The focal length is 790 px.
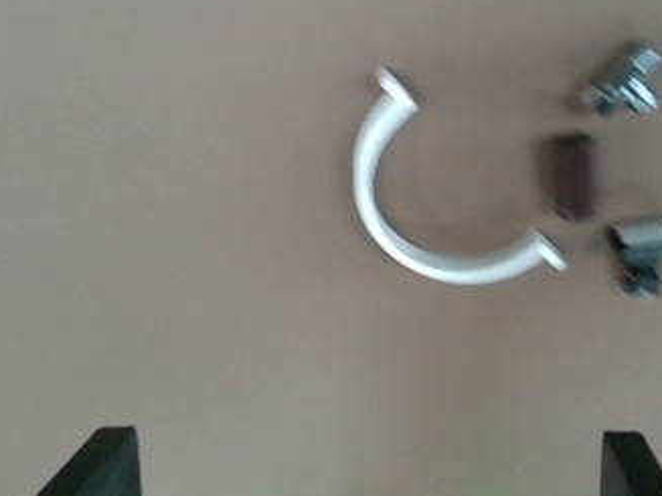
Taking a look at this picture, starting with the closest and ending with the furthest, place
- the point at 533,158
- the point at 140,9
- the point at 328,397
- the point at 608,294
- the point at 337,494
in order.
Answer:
the point at 140,9, the point at 533,158, the point at 608,294, the point at 328,397, the point at 337,494

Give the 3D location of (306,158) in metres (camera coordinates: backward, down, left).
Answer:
(-0.575, -0.065, 0.017)

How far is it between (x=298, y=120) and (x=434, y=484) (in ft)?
1.187

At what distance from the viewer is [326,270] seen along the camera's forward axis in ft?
2.027

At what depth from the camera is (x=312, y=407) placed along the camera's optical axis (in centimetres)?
68.0

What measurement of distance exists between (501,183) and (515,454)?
26.5 cm

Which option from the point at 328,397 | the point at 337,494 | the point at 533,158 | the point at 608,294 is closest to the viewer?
the point at 533,158

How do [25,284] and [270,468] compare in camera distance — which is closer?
[25,284]

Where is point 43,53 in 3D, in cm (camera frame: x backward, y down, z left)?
(-54.4, -13.2, 19.3)

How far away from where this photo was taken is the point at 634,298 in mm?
626

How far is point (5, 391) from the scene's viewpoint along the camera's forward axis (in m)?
0.676

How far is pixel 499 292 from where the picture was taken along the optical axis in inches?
24.61

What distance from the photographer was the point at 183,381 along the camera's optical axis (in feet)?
2.196

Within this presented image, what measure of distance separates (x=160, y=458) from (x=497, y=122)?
0.406 m

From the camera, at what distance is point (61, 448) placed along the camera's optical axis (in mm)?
703

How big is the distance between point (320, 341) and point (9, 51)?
31.3 cm

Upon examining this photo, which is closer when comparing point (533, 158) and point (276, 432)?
point (533, 158)

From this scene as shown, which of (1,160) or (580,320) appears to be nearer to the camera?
(1,160)

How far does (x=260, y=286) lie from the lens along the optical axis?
24.64 inches

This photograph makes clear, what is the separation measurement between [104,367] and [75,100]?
22.4 centimetres

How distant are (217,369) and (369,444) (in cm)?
14.9

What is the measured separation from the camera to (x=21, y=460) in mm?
709

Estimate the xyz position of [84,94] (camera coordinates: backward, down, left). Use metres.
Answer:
(-0.556, -0.107, 0.169)
